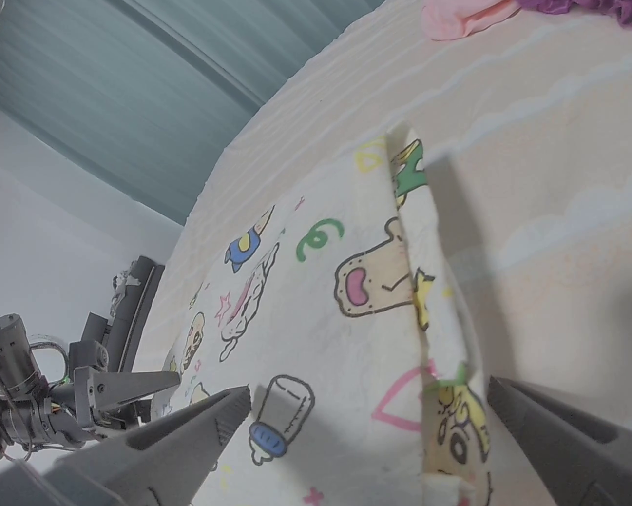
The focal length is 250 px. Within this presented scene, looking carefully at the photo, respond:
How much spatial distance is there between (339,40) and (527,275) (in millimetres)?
1015

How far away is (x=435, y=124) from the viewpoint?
149 mm

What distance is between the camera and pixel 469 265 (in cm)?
9.2

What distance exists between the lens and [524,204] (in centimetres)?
8.3

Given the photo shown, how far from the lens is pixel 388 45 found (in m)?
0.320

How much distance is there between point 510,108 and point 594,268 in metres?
0.106

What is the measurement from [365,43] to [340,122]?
0.341 m

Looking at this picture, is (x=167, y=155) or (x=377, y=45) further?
(x=167, y=155)

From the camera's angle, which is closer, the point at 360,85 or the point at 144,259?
the point at 360,85

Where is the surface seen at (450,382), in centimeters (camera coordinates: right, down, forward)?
(3.8, 3.8, 6.1)

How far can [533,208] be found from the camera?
3.12 inches

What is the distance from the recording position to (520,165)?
0.297 ft

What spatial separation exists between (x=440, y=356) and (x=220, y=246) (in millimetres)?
388

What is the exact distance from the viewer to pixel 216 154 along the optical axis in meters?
1.730

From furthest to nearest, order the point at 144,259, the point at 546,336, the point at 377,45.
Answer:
the point at 144,259
the point at 377,45
the point at 546,336

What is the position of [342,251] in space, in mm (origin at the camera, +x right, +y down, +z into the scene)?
(10, 0, 97)

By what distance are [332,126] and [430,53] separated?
139 millimetres

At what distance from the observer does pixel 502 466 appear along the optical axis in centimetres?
4.9

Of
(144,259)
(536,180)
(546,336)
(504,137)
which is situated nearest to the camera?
(546,336)

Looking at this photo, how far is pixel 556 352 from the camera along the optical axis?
5.4 centimetres

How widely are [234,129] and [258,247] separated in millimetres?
1711

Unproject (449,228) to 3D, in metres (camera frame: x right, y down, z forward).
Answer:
(0.062, -0.012, 0.108)

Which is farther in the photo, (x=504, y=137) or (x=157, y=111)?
(x=157, y=111)
